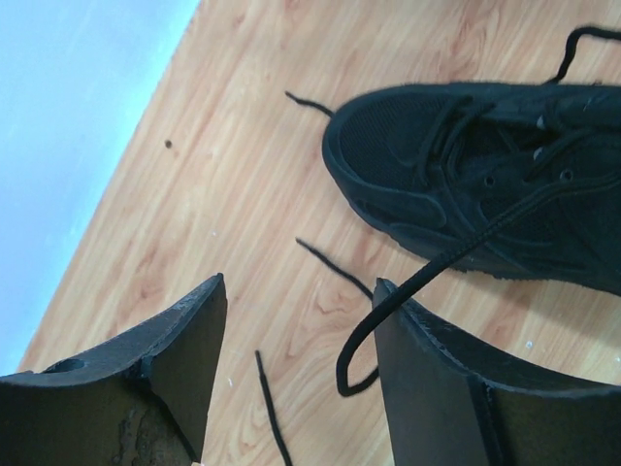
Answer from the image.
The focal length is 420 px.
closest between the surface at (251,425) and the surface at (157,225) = The surface at (251,425).
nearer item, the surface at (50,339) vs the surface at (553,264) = The surface at (553,264).
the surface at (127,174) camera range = 18 inches.
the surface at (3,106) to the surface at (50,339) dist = 10 inches.
